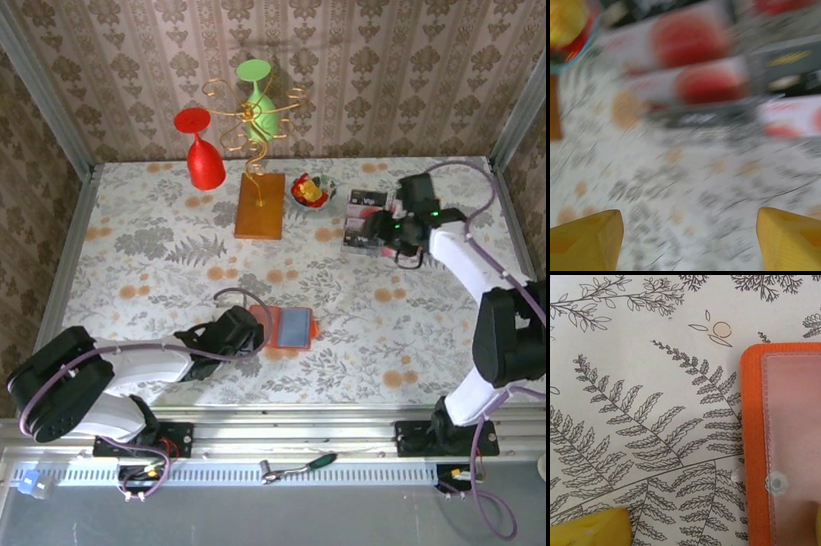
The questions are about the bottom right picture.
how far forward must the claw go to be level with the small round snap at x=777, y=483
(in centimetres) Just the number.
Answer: 0.9
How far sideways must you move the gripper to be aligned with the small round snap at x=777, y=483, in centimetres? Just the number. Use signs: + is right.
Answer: 1.9
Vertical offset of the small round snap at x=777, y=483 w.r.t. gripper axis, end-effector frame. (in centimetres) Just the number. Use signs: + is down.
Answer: -0.8
